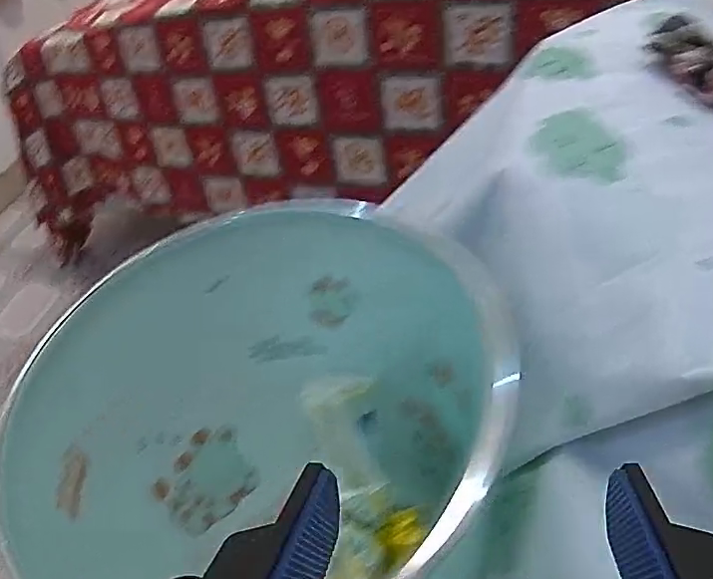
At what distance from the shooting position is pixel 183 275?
1.048 feet

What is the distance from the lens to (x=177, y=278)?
31.8 cm

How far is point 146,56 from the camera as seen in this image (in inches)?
37.92

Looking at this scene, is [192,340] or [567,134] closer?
[567,134]

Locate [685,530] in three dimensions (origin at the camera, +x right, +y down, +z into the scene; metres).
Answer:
(0.051, 0.038, 0.082)

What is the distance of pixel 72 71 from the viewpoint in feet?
3.503

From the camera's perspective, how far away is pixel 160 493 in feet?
1.116

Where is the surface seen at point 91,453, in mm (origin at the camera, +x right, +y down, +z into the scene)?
(-140, 81, 290)

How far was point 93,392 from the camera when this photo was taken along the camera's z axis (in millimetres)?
296

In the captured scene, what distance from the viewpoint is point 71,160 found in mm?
1272

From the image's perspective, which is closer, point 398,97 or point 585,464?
point 585,464

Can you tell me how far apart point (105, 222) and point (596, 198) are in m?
1.639

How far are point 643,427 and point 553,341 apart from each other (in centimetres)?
4.9

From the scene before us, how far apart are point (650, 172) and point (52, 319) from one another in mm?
1433

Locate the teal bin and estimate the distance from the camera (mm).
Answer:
(153,389), 331 mm

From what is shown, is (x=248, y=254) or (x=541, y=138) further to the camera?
(x=248, y=254)

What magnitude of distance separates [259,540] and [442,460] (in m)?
0.277

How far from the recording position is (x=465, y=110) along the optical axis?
0.776 meters
